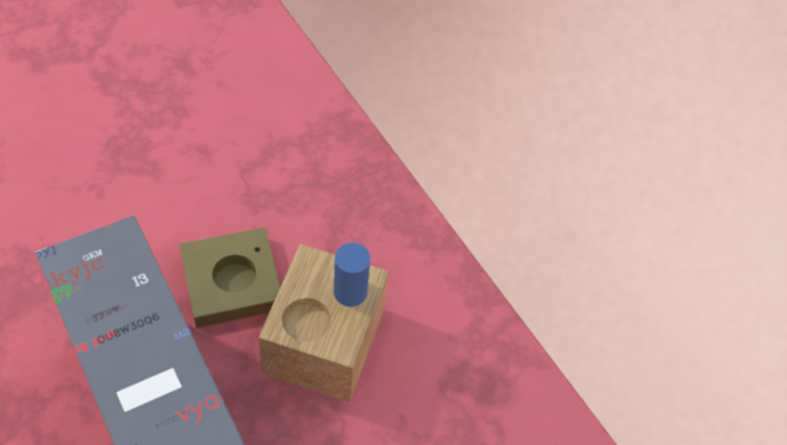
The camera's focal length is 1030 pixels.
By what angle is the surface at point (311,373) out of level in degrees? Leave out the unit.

90

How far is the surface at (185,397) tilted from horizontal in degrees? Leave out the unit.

0

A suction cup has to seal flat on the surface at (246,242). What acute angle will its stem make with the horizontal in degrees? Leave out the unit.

90

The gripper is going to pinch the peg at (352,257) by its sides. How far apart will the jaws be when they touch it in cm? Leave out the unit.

2.7

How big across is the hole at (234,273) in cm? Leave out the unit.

3.6

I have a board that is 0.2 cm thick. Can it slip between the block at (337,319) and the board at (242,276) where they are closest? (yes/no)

yes

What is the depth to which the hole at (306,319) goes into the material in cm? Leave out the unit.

1.1

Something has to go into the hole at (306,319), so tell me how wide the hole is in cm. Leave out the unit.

3.8

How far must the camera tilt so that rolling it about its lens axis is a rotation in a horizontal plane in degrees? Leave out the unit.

34

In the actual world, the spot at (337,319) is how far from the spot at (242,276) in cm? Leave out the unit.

12.4

